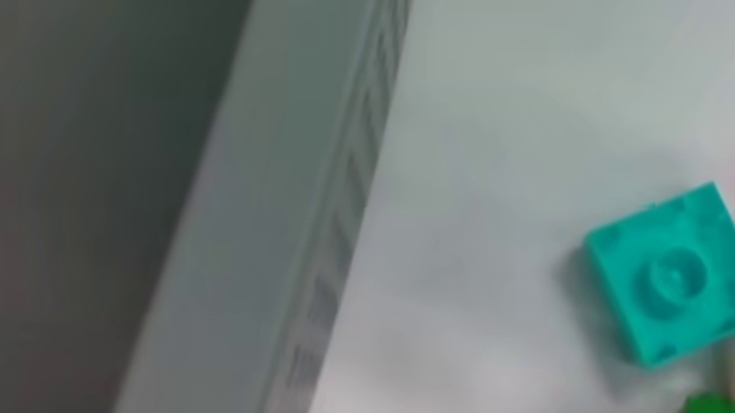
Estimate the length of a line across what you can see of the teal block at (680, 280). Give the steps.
Physical span ≈ 3.1 cm
Endpoints: (647, 209), (709, 343)
Span in the image = √((709 - 647)² + (343 - 209)²) = 148 px
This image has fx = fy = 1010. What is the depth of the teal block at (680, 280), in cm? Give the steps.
Distance from the camera = focal length · physical span / span in the image = 1010 · 3.1 / 148 = 21.2 cm
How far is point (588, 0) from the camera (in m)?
0.250
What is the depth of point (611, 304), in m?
0.225
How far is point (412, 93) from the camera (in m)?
0.242
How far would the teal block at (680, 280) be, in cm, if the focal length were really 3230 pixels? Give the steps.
Distance from the camera = focal length · physical span / span in the image = 3230 · 3.1 / 148 = 67.7 cm
